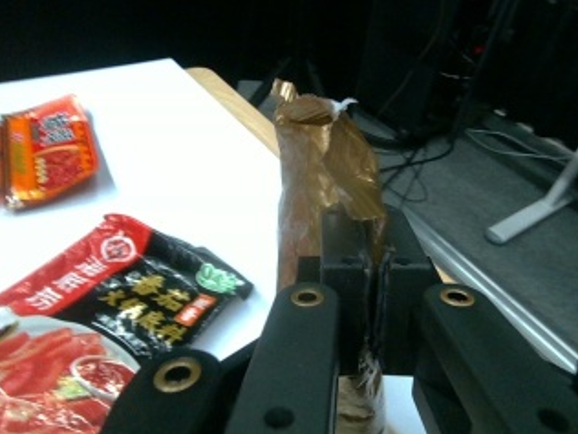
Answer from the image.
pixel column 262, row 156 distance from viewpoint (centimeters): 50.5
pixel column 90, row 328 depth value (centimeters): 28.9
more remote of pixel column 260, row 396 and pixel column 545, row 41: pixel column 545, row 41
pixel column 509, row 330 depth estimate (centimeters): 6.1
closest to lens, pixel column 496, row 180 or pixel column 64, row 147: pixel column 64, row 147
